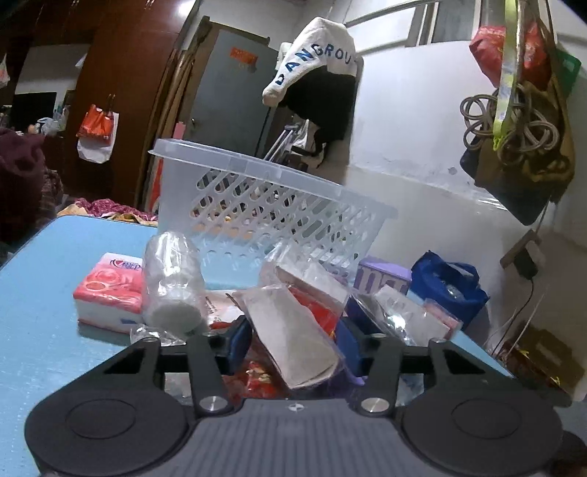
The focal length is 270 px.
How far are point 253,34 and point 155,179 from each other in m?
1.881

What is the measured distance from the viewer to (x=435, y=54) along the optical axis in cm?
80.1

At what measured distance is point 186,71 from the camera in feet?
6.798

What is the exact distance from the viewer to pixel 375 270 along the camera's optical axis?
25.8 centimetres

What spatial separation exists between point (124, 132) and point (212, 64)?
1074 millimetres

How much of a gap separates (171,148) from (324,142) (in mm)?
1311

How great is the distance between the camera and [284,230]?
27.3 cm

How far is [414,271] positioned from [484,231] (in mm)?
260

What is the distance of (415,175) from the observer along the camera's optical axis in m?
0.934

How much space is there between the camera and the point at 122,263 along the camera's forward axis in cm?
19.5

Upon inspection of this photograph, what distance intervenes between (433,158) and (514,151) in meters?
0.475

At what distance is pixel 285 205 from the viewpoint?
10.34 inches

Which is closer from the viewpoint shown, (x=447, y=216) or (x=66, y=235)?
(x=66, y=235)

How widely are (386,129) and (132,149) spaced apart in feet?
6.411

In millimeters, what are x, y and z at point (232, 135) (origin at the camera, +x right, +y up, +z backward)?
(-606, 1246, -2487)

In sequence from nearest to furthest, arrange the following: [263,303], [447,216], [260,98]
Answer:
[263,303], [447,216], [260,98]

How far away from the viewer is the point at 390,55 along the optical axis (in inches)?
41.03

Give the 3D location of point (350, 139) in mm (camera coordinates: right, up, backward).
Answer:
(296, 629, -1307)

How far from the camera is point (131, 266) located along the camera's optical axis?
0.196 metres

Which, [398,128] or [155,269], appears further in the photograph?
[398,128]

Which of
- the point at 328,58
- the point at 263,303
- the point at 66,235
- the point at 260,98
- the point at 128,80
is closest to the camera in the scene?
the point at 263,303

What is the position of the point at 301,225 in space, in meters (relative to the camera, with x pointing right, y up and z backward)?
(0.008, 0.035, -0.277)

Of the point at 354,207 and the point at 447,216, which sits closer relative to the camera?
the point at 354,207
